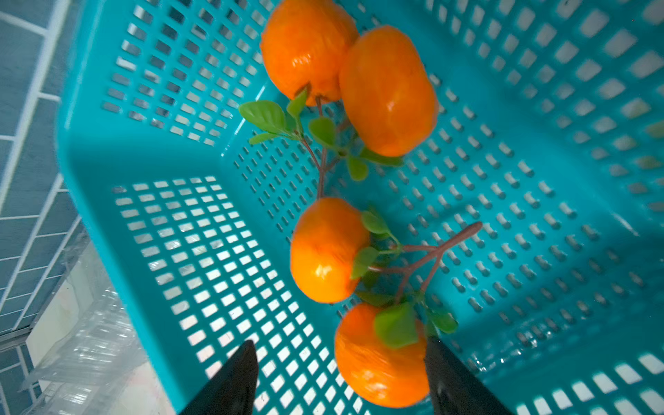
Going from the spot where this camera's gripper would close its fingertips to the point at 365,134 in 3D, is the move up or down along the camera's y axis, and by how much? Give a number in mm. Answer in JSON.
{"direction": "up", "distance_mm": 92}

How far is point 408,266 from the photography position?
0.168 meters

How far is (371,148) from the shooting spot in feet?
0.441

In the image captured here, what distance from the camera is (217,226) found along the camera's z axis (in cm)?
19.6

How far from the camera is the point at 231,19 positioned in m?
0.163

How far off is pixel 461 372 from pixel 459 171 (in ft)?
0.385

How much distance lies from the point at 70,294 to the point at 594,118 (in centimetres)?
74.1

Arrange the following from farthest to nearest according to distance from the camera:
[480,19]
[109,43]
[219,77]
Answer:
[219,77]
[109,43]
[480,19]

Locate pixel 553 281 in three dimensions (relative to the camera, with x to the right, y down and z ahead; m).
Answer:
(0.131, 0.037, 0.140)

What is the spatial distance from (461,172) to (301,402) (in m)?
0.180

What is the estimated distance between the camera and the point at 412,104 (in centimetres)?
11.5

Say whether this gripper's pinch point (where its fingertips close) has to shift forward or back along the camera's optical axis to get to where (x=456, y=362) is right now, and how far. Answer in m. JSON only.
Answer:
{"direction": "back", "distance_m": 0.018}

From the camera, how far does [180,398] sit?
125 mm

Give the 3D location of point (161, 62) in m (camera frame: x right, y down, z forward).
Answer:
(-0.122, -0.100, 0.164)

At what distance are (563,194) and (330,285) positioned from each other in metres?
0.143

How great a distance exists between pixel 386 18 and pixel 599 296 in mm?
206

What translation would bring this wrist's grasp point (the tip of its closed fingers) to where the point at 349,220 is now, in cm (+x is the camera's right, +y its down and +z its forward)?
(0.9, -4.7, 5.1)

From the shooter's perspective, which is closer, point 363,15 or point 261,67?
point 363,15

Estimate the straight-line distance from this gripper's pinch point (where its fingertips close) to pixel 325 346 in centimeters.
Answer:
10.9

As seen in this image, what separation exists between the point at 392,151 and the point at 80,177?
0.208 metres

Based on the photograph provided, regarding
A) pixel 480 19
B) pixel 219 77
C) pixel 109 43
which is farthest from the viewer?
pixel 219 77

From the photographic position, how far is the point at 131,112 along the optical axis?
0.176 m

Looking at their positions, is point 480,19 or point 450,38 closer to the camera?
point 480,19

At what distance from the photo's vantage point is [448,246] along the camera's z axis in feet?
0.514

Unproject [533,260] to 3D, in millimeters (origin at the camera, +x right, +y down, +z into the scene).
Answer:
(121, 26, 142)

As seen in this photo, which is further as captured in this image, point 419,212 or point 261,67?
point 261,67

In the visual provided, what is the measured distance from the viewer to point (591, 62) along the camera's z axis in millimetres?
94
